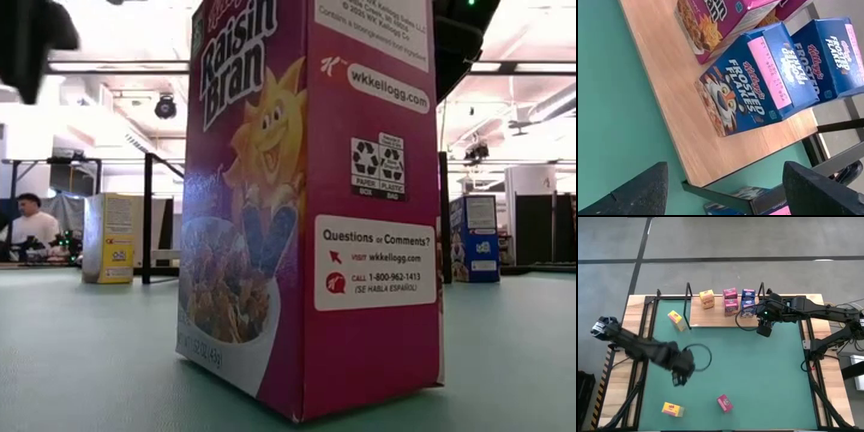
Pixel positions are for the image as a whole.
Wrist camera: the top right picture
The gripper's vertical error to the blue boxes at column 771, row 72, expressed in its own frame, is 33 millimeters up.
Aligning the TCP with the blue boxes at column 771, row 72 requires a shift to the right.
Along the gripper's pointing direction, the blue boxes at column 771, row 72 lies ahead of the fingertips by 102 millimeters.
